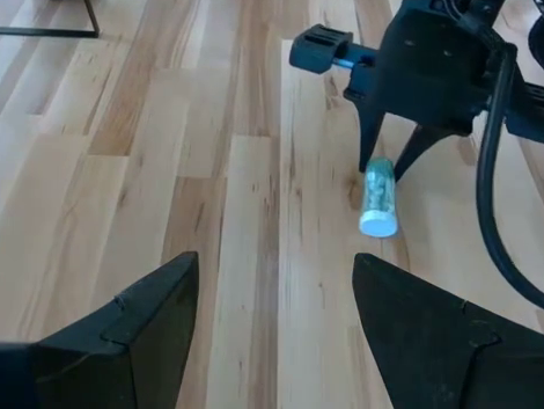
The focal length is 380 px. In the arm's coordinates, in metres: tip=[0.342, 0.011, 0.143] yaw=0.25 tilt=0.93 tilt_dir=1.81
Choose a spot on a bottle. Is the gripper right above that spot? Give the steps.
Bottle: pixel (379, 221)
Going straight down, the gripper lands at: (265, 368)
Error right in the picture ≈ 0.084 m
Error up in the picture ≈ 0.094 m
Picture right, in the arm's axes = (cos(yaw), sin(yaw)) = (cos(0.25), sin(0.25)) = (0.969, 0.247)
Picture up, in the arm's axes = (-sin(yaw), cos(yaw)) = (-0.247, 0.969)
Move = error right × picture right + error up × picture up = 0.084 × (0.969, 0.247) + 0.094 × (-0.247, 0.969) = (0.058, 0.112) m
New position = tip + move = (0.342, 0.011) + (0.058, 0.112) = (0.400, 0.123) m
Length of the move = √(0.058² + 0.112²) = 0.126 m
Lined up (within 0.02 m)? 0.126 ≥ 0.02, so no
